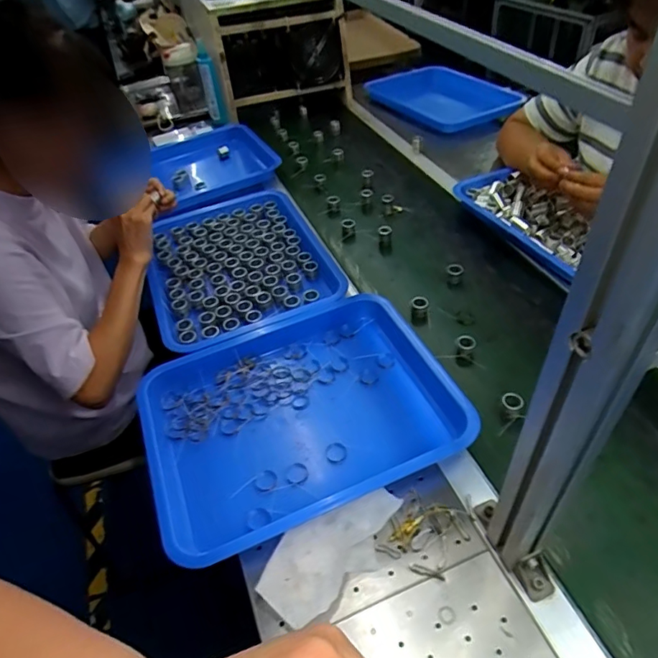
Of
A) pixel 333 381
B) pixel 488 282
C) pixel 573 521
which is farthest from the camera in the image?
pixel 488 282

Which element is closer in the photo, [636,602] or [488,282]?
[636,602]

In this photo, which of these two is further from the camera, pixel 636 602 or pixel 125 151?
pixel 125 151

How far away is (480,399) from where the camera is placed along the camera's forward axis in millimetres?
676

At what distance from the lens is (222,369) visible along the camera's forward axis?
2.265 ft

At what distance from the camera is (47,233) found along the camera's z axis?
726 millimetres

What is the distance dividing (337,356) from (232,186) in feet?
1.626

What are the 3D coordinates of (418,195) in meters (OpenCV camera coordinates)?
(0.182, -0.271, 1.002)

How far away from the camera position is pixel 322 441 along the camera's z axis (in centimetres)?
60.8

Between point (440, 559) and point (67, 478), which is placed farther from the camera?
point (67, 478)

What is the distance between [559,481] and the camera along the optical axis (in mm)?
376

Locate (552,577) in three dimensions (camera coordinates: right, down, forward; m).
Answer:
(0.220, 0.245, 0.486)

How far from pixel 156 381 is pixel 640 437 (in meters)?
0.617

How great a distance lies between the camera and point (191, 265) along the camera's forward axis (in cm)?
84.3

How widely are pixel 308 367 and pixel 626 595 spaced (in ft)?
1.422

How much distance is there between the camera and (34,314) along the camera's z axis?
62.2cm

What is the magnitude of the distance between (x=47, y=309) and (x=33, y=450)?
369mm

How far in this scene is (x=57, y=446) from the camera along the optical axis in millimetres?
857

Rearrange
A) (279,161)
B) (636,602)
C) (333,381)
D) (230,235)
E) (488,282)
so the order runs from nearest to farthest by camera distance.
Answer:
1. (636,602)
2. (333,381)
3. (488,282)
4. (230,235)
5. (279,161)

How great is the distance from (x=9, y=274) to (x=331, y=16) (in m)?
0.989

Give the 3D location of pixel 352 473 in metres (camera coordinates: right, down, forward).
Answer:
(0.027, 0.166, 0.565)

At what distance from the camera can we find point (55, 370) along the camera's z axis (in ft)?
2.052

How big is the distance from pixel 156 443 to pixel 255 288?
0.283m
